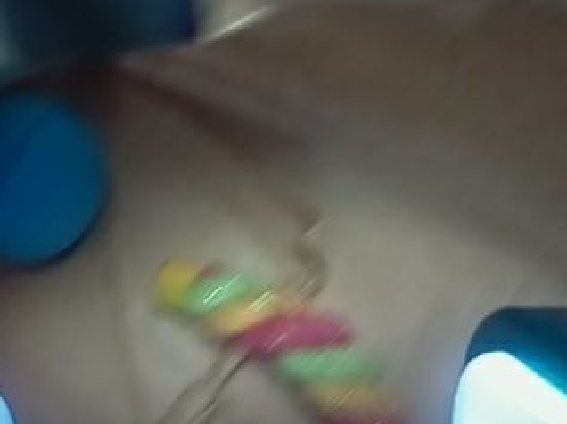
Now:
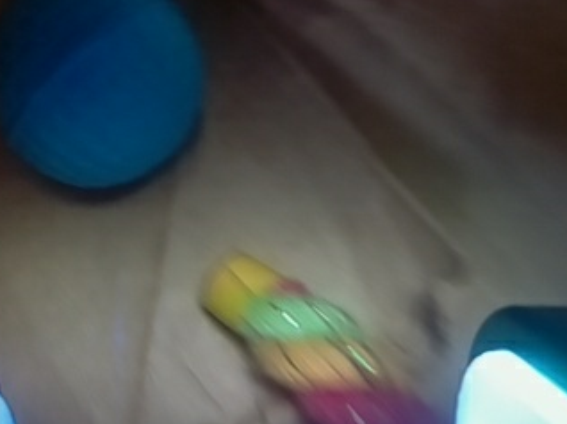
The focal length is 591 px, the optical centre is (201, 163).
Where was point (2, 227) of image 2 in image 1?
out of view
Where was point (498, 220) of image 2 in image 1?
[337, 168]
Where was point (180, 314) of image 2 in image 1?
[141, 319]
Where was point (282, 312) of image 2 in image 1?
[209, 291]
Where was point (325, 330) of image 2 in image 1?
[245, 288]
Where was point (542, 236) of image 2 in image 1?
[369, 168]
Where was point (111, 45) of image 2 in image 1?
[24, 156]
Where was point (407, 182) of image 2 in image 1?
[267, 164]
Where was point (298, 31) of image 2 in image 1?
[154, 81]
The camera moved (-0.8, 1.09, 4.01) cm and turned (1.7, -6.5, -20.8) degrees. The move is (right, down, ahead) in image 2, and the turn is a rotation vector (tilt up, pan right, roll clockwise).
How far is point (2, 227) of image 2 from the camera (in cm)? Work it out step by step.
Same point in image 1: out of view, so can't triangulate
Depth by eye ≈ 12.1 cm
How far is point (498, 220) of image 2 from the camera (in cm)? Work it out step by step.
Same point in image 1: (337, 168)
Lens distortion: small
Without the rotation = (337, 168) rotated by (-1.7, 6.5, 20.8) degrees = (394, 248)
Disparity in x = 394 - 498 = -104 px
Pixels from centre = 394 - 201 = 193 px
Depth = (focal length · move right - pixels from centre · move ahead) / disparity = (591 · (-0.8) - 193 · 4.01) / (-104) = (-472.8 - 773.93) / (-104) = -1246.73 / (-104) = 12.0 cm
